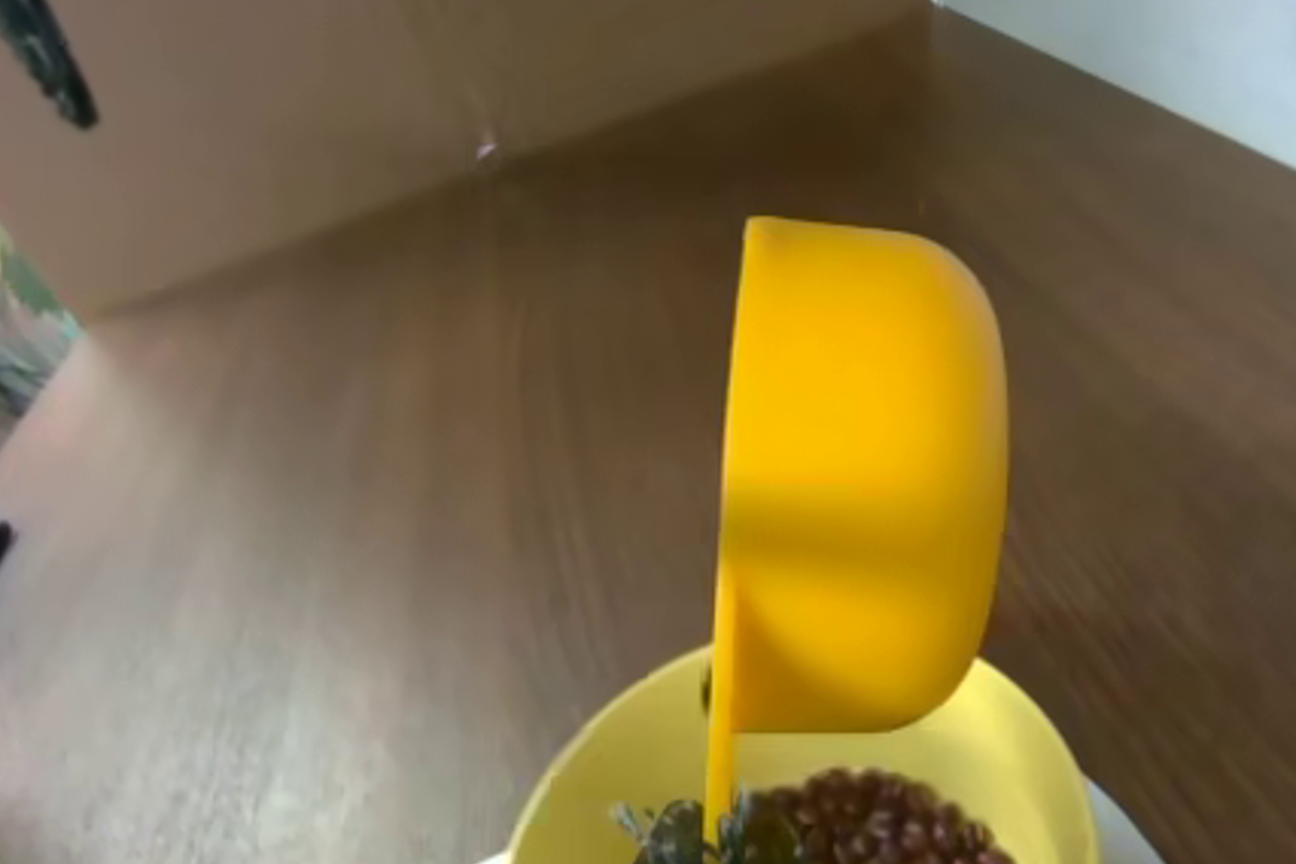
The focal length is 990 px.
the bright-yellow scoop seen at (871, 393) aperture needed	2.9cm
